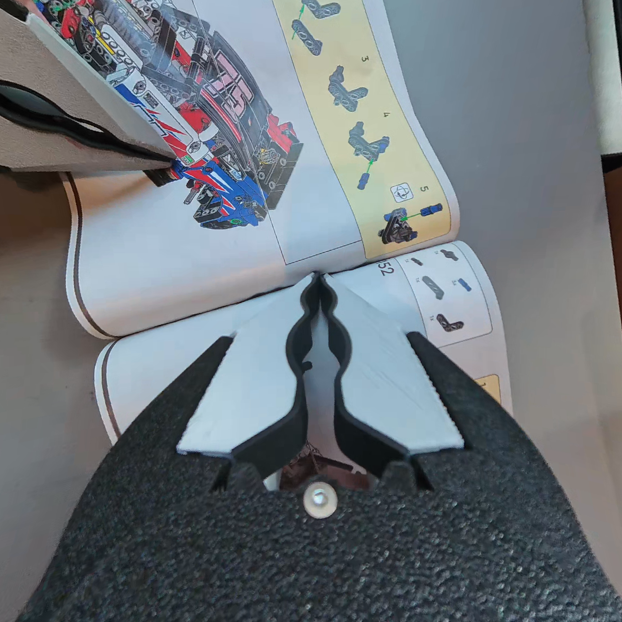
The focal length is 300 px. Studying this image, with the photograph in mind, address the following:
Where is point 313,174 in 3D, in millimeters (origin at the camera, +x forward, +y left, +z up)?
(159, -2, 73)

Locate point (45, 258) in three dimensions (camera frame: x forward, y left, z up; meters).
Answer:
(0.174, 0.148, 0.030)

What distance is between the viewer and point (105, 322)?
15.1cm

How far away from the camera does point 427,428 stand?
0.07 meters

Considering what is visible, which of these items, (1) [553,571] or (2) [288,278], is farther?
(2) [288,278]

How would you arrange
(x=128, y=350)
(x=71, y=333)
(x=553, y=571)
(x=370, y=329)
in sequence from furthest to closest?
(x=71, y=333), (x=128, y=350), (x=370, y=329), (x=553, y=571)

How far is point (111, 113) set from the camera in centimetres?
13.4

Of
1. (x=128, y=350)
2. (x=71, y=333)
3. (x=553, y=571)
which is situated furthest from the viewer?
(x=71, y=333)

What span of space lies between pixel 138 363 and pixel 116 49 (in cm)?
15.9

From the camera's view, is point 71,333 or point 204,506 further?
point 71,333

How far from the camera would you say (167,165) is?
0.16 metres

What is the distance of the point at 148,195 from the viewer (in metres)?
0.16

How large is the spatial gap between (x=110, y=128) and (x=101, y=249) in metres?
0.06

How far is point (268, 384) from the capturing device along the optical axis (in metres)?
0.08

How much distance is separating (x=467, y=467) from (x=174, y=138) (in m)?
0.19

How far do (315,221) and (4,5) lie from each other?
12.9 cm

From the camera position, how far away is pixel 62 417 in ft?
0.58

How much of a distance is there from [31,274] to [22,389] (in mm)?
65

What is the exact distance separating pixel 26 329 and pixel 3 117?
10.9cm

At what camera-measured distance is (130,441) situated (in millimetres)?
67

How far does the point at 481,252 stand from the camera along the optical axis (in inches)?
6.64

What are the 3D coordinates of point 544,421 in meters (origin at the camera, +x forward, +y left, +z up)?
(0.171, -0.138, -0.065)

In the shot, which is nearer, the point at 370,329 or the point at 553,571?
the point at 553,571
